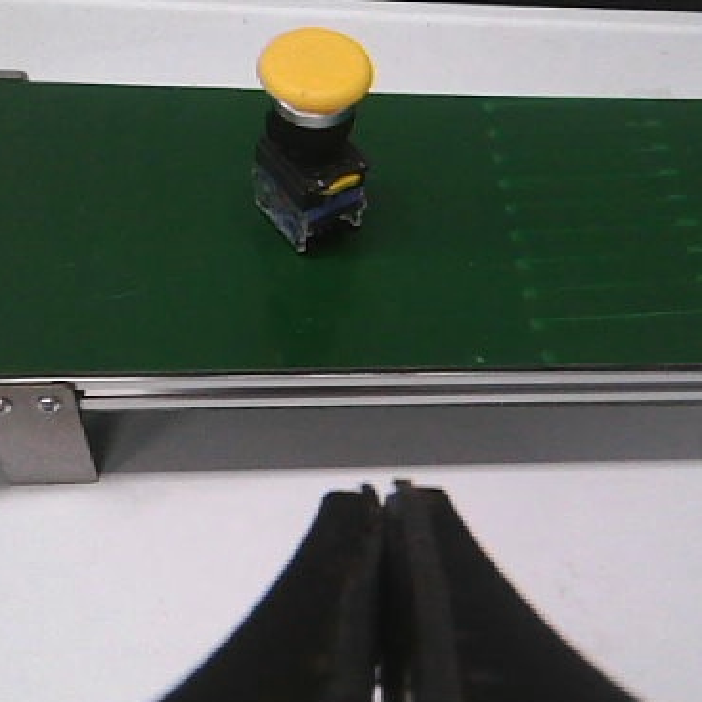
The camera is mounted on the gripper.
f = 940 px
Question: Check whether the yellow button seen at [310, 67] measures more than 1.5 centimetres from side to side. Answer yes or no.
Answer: Yes

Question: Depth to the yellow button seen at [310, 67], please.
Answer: 12.2 inches from the camera.

